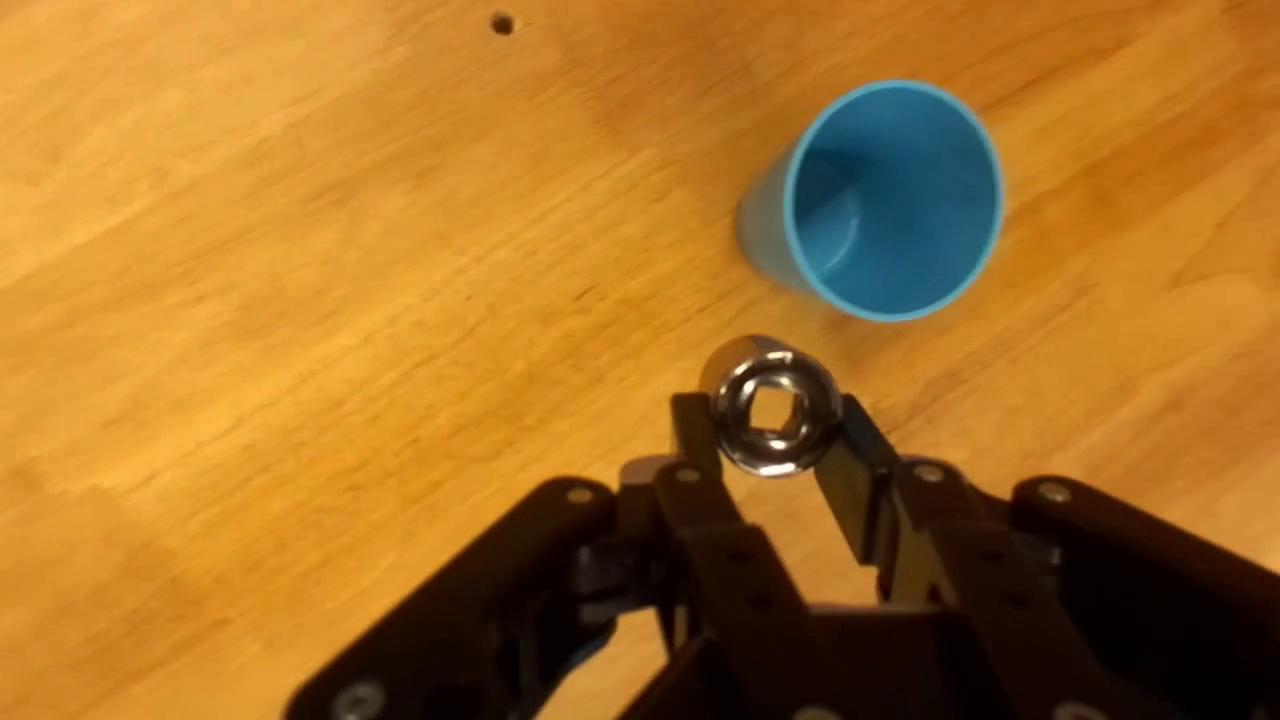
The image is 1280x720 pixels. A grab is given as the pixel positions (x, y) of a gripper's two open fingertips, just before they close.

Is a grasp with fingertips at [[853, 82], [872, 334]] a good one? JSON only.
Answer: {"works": true}

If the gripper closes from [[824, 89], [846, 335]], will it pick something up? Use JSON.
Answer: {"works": true}

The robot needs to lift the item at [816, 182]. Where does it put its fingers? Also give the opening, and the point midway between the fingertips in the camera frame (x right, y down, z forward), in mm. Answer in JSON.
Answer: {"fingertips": [[825, 91], [857, 332]], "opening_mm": 90, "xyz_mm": [74, -56, 275]}

